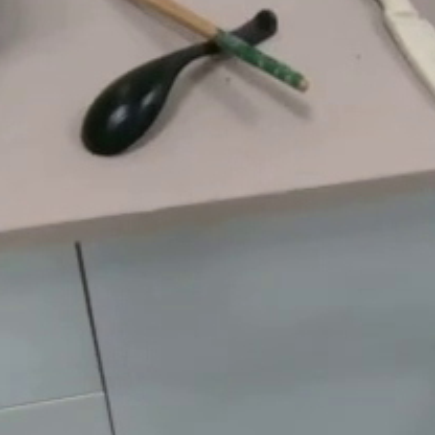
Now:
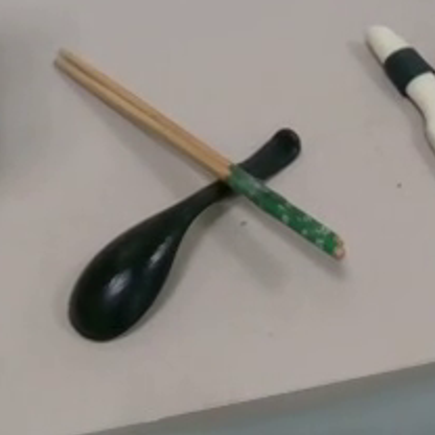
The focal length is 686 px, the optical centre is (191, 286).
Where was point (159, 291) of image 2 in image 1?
[153, 123]
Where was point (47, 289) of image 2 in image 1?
[62, 119]
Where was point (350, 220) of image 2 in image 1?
[316, 79]
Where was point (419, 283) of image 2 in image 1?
[370, 124]
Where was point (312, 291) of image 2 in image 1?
[281, 126]
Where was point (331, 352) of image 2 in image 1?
[294, 167]
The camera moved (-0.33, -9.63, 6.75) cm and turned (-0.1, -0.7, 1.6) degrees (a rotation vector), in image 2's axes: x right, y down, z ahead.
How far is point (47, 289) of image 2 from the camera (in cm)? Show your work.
Match in image 1: (62, 119)
Lens distortion: small
With the camera's turn undone = (62, 119) rotated by (0.1, 0.7, -1.6) degrees = (66, 122)
Parallax in y = 122 - 289 = -167 px
Pixels from centre = 122 - 286 = -164 px
Depth = (focal length × move down - pixels from centre × move ahead) / parallax = (686 × (-9.63) - (-164) × 6.75) / (-167) = (-6606.18 - (-1107)) / (-167) = -5499.18 / (-167) = 32.9 cm
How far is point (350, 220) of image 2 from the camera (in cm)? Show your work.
Match in image 1: (316, 79)
Lens distortion: small
With the camera's turn undone = (316, 79) rotated by (0.1, 0.7, -1.6) degrees = (319, 74)
Parallax in y = 74 - 220 = -146 px
Pixels from centre = 74 - 286 = -212 px
Depth = (focal length × move down - pixels from centre × move ahead) / parallax = (686 × (-9.63) - (-212) × 6.75) / (-146) = (-6606.18 - (-1431)) / (-146) = -5175.18 / (-146) = 35.4 cm
